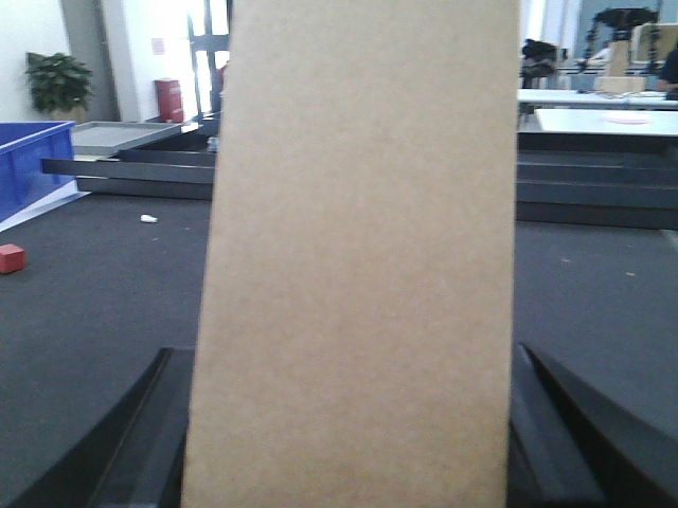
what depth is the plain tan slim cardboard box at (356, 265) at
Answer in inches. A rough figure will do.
4 in.
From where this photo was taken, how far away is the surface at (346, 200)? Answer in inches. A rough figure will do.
4 in.
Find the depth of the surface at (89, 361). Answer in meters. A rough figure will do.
0.63 m.
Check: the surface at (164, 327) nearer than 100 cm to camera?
Yep.
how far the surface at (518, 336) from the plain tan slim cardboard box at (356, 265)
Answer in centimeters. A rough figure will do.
61 cm.
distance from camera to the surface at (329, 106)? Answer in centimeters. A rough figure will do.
9 cm.
